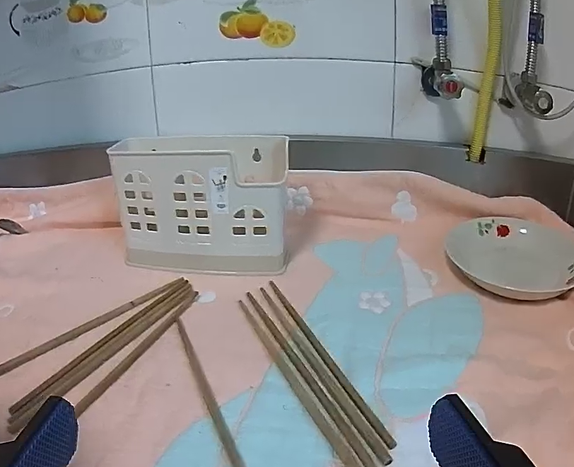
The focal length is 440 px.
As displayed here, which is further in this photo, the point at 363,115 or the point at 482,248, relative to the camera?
the point at 363,115

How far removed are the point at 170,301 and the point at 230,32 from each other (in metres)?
0.36

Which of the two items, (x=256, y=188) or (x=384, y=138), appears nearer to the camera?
(x=256, y=188)

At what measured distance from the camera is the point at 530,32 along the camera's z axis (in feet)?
1.53

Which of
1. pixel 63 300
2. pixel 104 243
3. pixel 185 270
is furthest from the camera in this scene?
pixel 104 243

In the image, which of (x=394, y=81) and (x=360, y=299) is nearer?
(x=360, y=299)

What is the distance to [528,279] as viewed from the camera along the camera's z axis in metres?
0.45

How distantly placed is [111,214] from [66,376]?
12.16 inches

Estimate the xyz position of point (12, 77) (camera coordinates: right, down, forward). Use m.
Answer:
(-0.425, -0.261, 0.559)

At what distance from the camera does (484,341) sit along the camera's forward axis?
0.37 m

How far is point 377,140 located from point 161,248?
31.6cm

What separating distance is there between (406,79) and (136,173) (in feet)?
1.21

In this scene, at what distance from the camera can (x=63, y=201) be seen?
0.60 m

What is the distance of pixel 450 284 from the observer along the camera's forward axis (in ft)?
1.52

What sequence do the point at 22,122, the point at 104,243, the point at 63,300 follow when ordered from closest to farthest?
the point at 63,300, the point at 104,243, the point at 22,122

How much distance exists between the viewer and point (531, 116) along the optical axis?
55.2cm

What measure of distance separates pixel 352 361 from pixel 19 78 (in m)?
0.63

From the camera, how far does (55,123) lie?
1.951 feet

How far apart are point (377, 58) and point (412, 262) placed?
27.0 cm

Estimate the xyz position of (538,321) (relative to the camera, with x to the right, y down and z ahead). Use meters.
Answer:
(0.261, 0.083, 0.388)

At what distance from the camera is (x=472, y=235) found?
1.739 feet

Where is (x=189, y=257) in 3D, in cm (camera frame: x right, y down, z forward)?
(-10.9, 2.7, 48.0)

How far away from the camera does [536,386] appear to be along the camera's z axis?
0.31 meters
